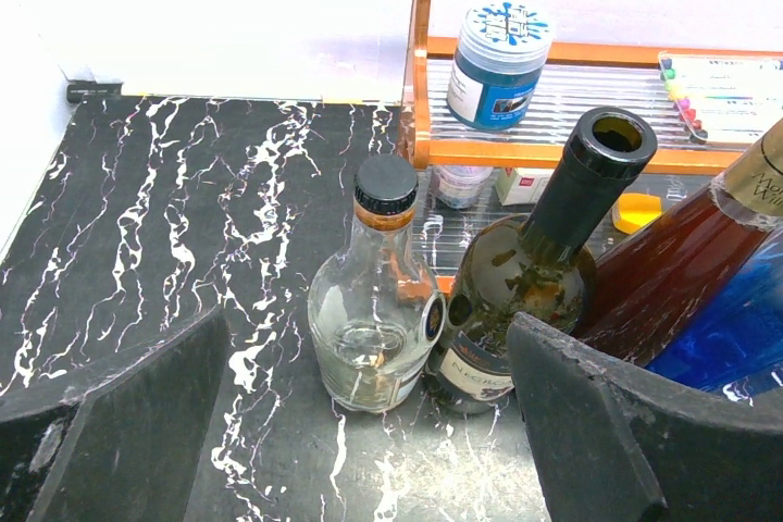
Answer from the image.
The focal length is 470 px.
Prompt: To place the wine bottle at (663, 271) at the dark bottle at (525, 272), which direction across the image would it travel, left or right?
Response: Left.

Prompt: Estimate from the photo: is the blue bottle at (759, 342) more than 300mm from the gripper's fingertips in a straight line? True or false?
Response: False.

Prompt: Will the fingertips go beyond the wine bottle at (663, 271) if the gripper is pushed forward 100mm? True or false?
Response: True.

